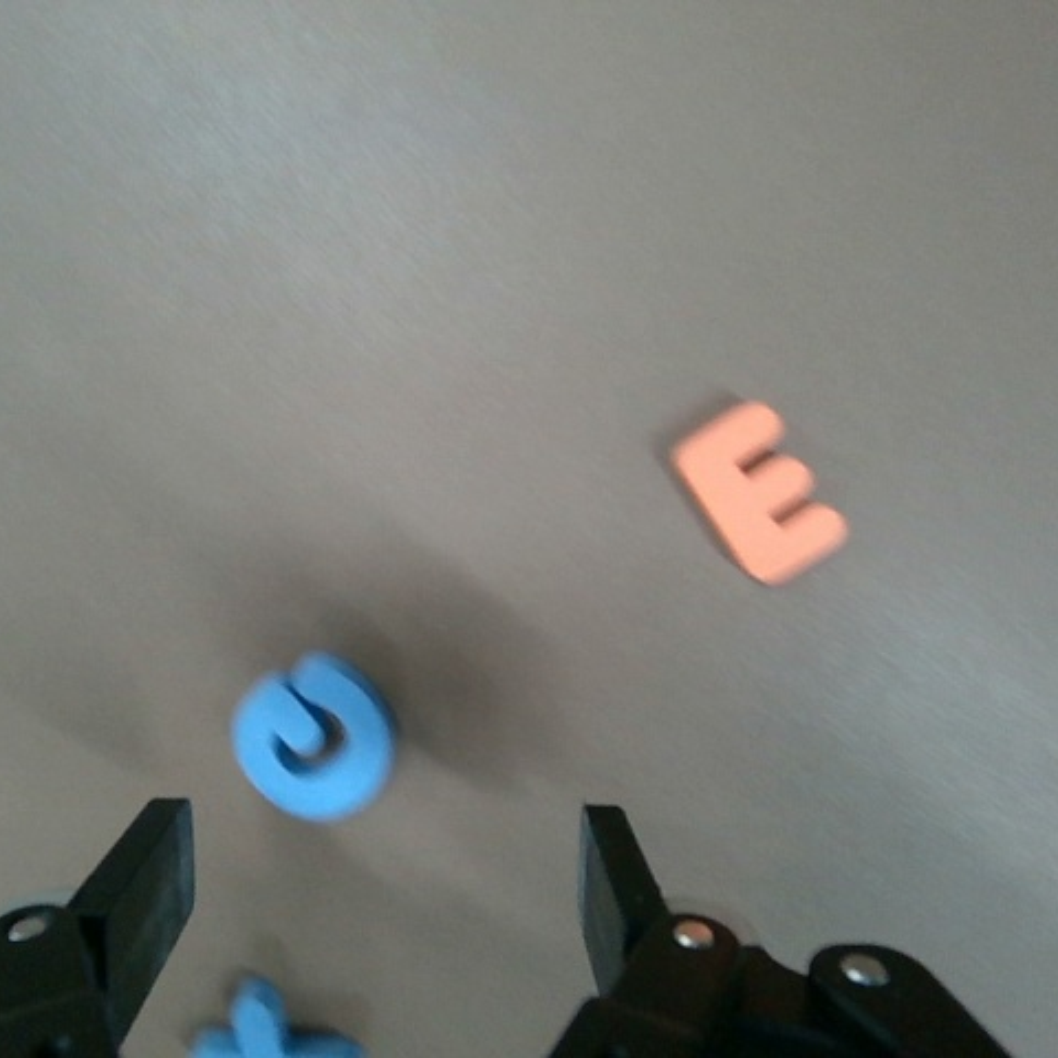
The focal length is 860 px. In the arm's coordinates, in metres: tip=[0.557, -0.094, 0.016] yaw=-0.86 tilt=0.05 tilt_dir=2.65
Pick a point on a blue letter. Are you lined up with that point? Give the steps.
Blue letter: at (311, 737)
Spot straight below the gripper: (395, 816)
Error right in the image ≈ -0.016 m
Error up in the image ≈ 0.020 m
Image right, in the arm's axes = (cos(yaw), sin(yaw)) = (cos(-0.86), sin(-0.86)) = (0.652, -0.758)
Image up, in the arm's axes = (-sin(yaw), cos(yaw)) = (0.758, 0.652)
Move = error right × image right + error up × image up = -0.016 × (0.652, -0.758) + 0.020 × (0.758, 0.652) = (0.005, 0.025) m
Target = tip + move = (0.557, -0.094) + (0.005, 0.025) = (0.562, -0.069) m
Length of the move = √(0.005² + 0.025²) = 0.025 m
Lined up (within 0.02 m)? 0.025 ≥ 0.02, so no
